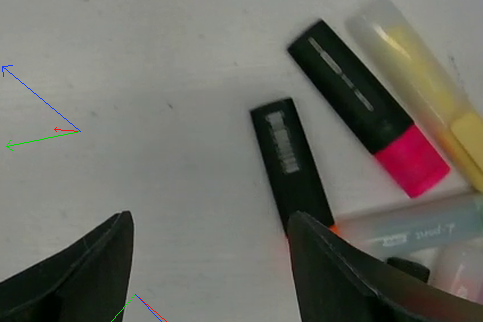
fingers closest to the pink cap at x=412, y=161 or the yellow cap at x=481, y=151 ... The pink cap
